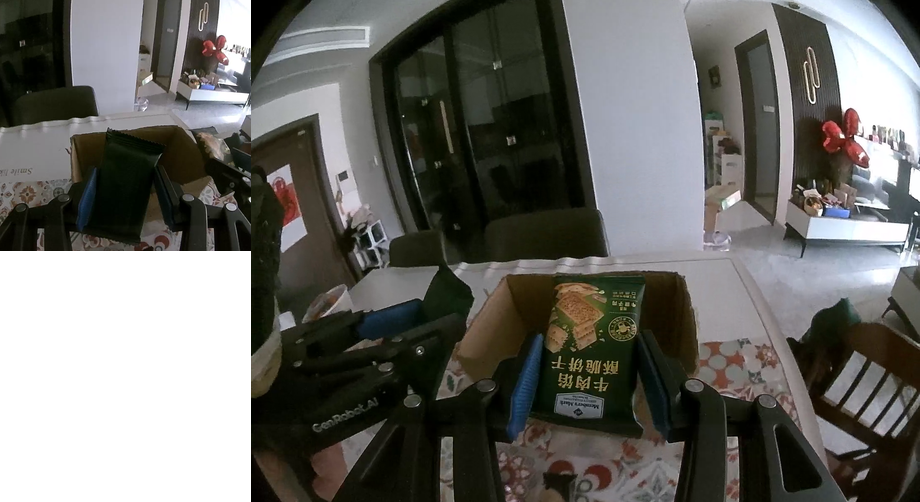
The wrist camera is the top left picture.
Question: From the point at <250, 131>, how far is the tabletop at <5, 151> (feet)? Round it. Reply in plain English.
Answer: ~8 feet

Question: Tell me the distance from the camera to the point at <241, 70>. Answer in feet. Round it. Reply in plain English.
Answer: Roughly 8 feet from the viewpoint.

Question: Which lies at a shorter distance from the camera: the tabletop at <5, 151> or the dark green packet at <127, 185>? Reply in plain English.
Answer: That would be the dark green packet.

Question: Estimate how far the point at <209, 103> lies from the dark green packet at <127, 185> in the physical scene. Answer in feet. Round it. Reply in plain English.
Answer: Approximately 9 feet.

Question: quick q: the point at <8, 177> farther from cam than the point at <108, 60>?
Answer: no

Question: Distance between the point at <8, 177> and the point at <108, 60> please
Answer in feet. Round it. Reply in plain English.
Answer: It comes to 4 feet.

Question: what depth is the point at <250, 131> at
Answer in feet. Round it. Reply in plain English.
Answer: Roughly 5 feet from the viewpoint.

